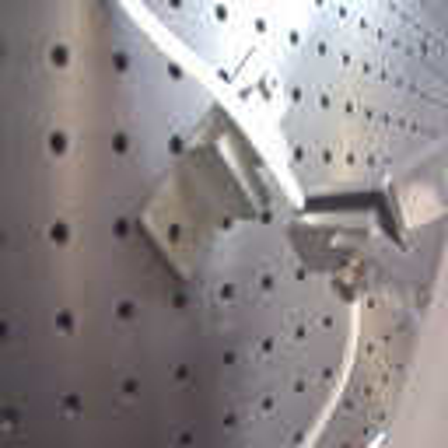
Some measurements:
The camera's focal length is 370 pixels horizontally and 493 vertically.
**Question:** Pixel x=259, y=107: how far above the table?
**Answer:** Roughly 2.8 centimetres.

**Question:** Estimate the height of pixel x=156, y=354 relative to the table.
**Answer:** Roughly 0.0 centimetres.

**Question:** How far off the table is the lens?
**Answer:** Roughly 13.5 centimetres.

